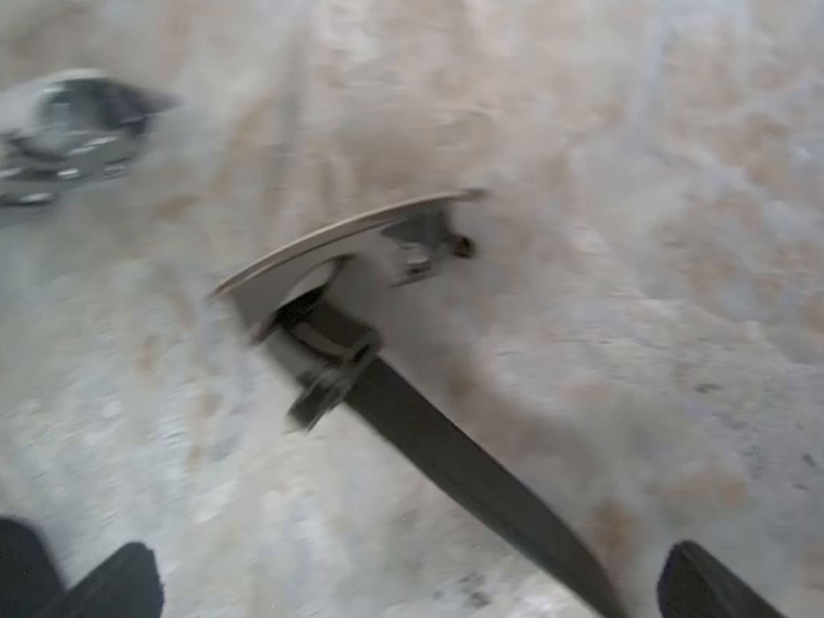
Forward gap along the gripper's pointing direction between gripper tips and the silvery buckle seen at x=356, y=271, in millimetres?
70 millimetres
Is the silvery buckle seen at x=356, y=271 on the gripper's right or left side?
left
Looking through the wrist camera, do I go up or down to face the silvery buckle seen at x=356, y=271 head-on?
up
